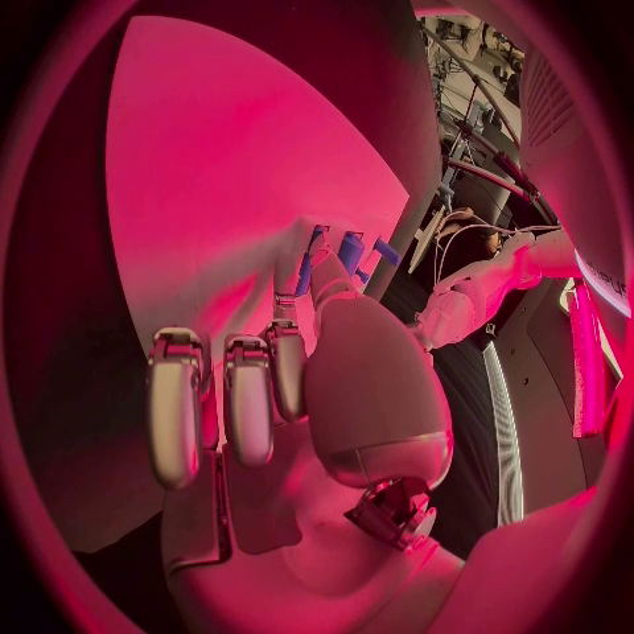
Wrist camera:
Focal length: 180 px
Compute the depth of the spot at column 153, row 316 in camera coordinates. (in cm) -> Estimated at 7.5 cm.
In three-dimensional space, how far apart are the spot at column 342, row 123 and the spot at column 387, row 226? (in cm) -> Around 20.2 cm.
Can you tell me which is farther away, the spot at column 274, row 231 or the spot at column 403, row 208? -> The spot at column 403, row 208, it's more distant.
